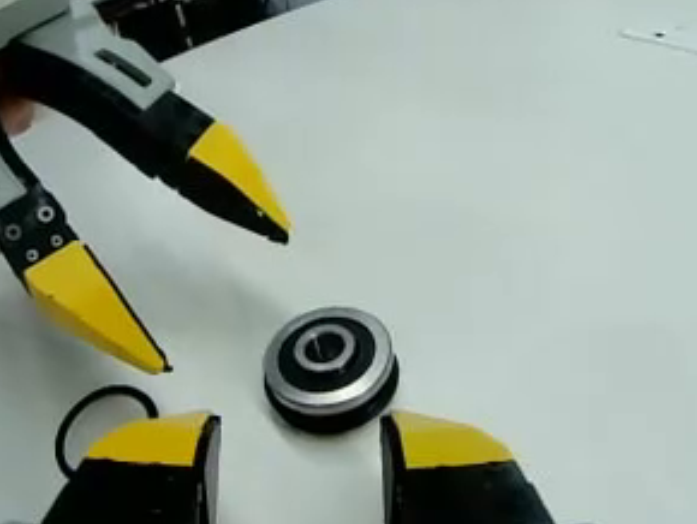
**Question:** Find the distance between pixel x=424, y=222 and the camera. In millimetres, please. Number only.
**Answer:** 231

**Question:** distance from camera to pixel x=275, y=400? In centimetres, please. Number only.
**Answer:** 15.8

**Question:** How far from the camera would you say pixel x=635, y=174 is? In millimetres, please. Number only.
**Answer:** 225

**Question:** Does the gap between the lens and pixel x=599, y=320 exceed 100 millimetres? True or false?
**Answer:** true

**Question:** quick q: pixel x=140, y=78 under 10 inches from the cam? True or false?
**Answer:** true

